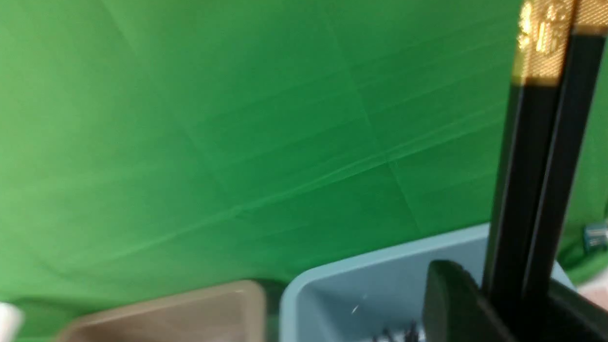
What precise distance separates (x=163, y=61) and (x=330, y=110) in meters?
0.11

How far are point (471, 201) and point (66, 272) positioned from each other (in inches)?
13.85

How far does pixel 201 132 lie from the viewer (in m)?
0.31

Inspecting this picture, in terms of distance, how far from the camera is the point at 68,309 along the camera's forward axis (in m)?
0.42

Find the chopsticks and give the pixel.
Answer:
(534, 191)

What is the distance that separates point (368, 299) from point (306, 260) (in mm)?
65

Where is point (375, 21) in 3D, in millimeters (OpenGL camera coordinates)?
(45, 94, -279)

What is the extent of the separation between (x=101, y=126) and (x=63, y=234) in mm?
114

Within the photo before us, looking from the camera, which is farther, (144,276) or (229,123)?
(144,276)

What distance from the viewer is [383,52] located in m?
0.29

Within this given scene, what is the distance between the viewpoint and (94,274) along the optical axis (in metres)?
0.39

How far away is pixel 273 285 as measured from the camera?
413mm

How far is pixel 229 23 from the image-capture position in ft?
0.89

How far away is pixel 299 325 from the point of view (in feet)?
1.17

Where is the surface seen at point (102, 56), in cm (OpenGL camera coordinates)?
(-12.1, 6.9, -27.1)

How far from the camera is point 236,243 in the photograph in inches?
15.09
